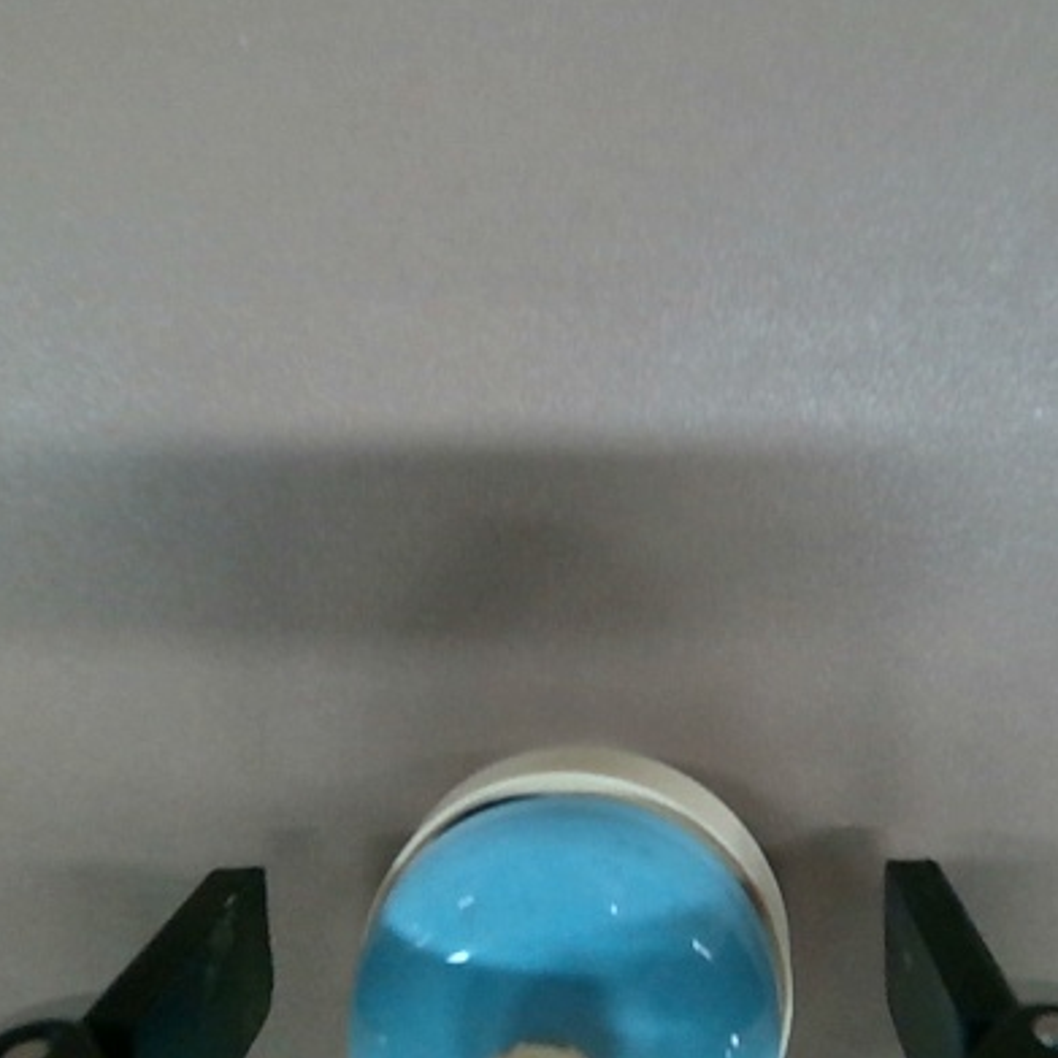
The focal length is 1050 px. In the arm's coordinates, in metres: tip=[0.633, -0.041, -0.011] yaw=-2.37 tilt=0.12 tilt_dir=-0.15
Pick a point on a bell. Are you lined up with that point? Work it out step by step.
Bell: at (572, 986)
Spot straight below the gripper: (575, 883)
Gap right in the picture ~ 0.004 m
Gap up in the picture ~ 0.001 m
Picture right, in the arm's axes = (cos(yaw), sin(yaw)) = (cos(-2.37), sin(-2.37)) = (-0.717, -0.697)
Picture up, in the arm's axes = (-sin(yaw), cos(yaw)) = (0.697, -0.717)
Move = gap right * picture right + gap up * picture up = 0.004 * (-0.717, -0.697) + 0.001 * (0.697, -0.717) = (-0.002, -0.004) m
Target = tip + move = (0.633, -0.041) + (-0.002, -0.004) = (0.631, -0.045) m
Distance to move = sqrt((-0.002)**2 + (-0.004)**2) = 0.004 m
Lined up (within 0.02 m)? 0.004 < 0.02, so yes
